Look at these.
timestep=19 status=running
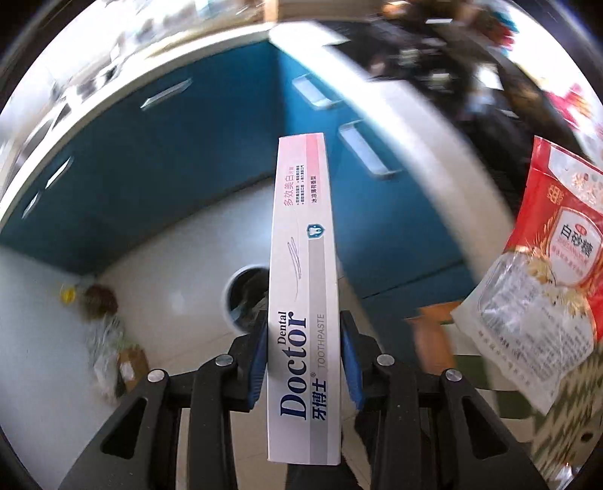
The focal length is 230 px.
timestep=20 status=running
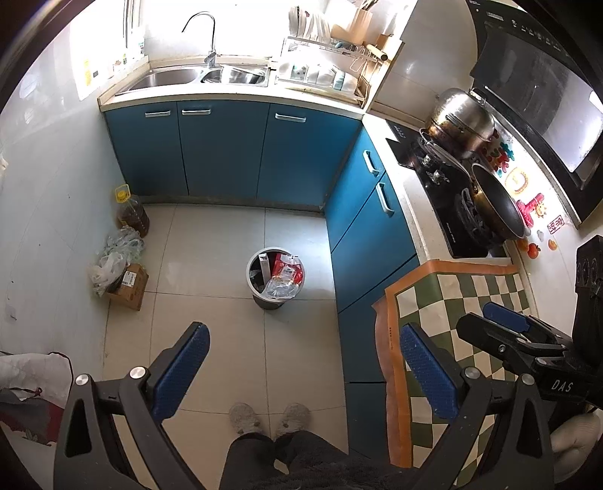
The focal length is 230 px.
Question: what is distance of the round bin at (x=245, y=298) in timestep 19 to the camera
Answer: 823 millimetres

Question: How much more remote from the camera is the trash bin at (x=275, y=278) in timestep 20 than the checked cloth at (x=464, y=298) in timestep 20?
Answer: 462 millimetres

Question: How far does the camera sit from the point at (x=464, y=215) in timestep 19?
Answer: 246 millimetres

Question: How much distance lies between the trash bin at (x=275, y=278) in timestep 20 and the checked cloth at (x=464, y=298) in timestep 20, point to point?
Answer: 705 millimetres

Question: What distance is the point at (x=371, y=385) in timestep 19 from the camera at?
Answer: 68 millimetres

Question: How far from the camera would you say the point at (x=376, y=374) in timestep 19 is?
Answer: 72 millimetres

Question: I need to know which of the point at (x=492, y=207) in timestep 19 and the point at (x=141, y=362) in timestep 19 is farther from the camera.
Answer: The point at (x=141, y=362) in timestep 19

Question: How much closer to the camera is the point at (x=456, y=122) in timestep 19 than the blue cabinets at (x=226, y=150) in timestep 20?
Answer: 674 millimetres

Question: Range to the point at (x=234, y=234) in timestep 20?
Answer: 1262 millimetres

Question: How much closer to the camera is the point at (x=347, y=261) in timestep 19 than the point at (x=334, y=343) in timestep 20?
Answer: 353 millimetres

